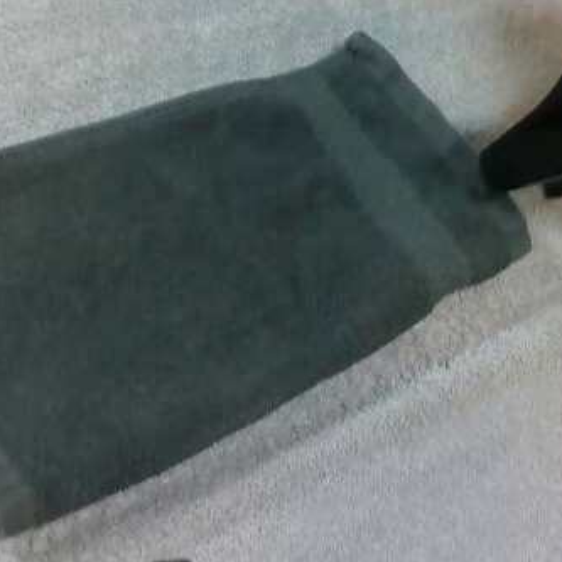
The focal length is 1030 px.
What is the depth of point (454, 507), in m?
0.459
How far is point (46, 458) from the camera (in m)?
0.379
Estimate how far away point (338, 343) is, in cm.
45.9
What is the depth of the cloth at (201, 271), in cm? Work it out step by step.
Actual span ≈ 14.3 cm
Edges: (133, 113), (263, 412)
Span in the image = √((263 − 133)² + (412 − 113)²) = 326 px
Depth = focal length × actual span / span in the image = 1030 × 14.3 / 326 = 45.2 cm
